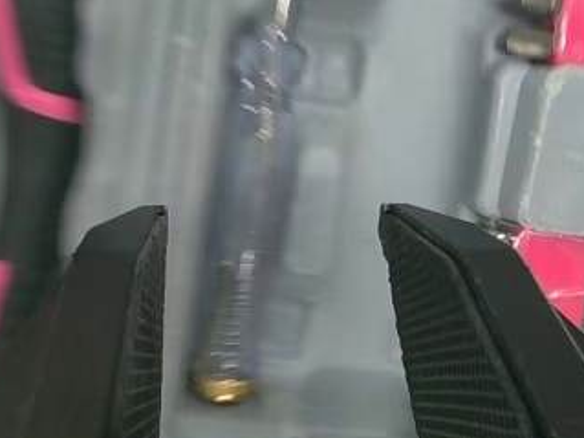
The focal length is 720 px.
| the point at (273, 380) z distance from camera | 137 millimetres |
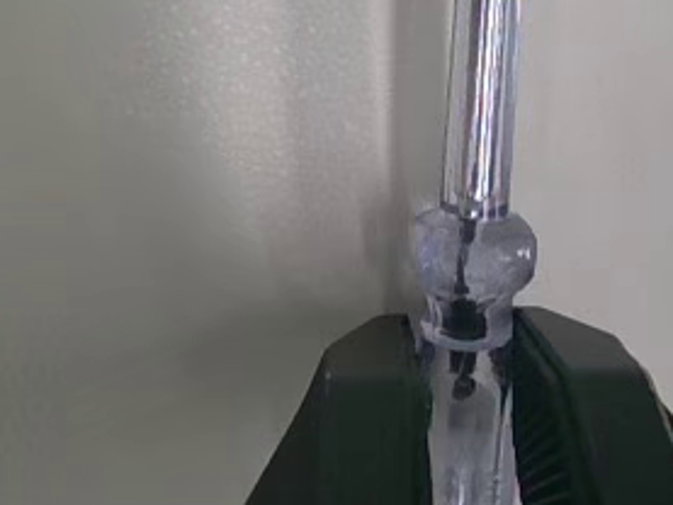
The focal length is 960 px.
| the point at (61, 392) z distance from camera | 89 millimetres |
